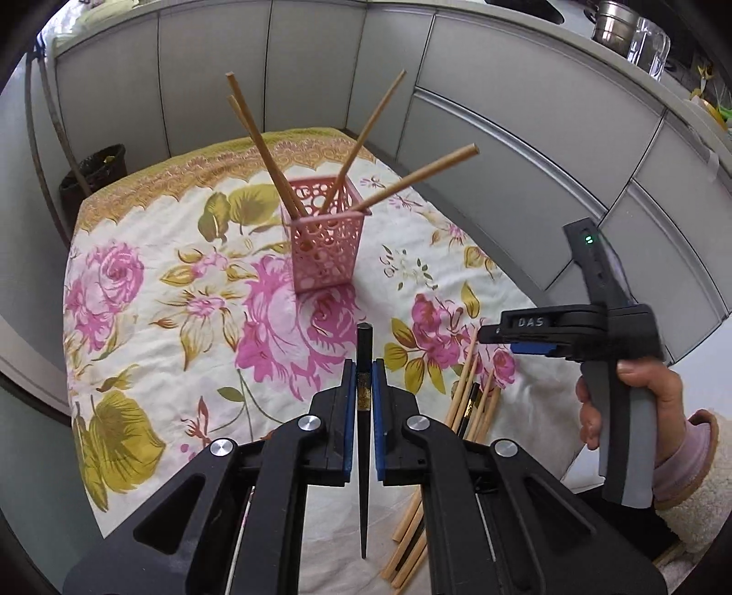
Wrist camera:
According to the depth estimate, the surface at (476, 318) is 0.321 meters from the camera.
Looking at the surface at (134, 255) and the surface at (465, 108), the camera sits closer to the surface at (134, 255).
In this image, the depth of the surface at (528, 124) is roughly 0.538 meters.
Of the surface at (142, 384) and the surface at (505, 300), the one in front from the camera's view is the surface at (142, 384).
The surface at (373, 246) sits 0.367 meters from the camera.
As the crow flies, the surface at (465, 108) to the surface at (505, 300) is 0.667 meters.
